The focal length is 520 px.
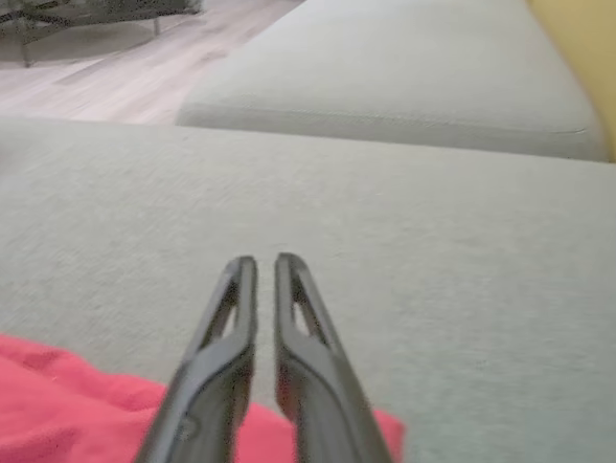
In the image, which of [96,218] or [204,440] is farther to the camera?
[96,218]

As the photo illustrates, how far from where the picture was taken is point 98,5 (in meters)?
2.763

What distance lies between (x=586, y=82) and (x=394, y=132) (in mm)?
340

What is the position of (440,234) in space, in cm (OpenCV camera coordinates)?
(8.0, 0.2, 32.5)

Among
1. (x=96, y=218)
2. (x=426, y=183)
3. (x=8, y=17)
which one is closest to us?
(x=96, y=218)

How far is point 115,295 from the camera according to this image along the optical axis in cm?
27.6

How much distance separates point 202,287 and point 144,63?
6.677 ft

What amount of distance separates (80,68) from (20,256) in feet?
6.557

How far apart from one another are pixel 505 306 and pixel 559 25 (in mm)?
940

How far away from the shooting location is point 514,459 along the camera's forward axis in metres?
0.205

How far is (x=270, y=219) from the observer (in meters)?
0.336

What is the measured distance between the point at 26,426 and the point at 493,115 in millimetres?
591

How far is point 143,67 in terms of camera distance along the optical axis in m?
2.027

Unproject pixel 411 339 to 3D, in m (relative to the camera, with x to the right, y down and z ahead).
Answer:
(0.049, 0.051, 0.251)

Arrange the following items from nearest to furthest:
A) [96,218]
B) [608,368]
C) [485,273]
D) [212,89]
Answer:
1. [608,368]
2. [485,273]
3. [96,218]
4. [212,89]

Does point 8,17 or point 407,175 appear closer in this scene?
point 407,175

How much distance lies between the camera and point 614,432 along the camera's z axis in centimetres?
21.5

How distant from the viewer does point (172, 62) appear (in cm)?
210.7

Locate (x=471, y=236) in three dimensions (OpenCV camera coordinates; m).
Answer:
(0.098, 0.003, 0.324)

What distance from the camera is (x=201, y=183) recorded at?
0.384 metres

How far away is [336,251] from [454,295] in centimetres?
7.0

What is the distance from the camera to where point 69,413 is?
17.6cm
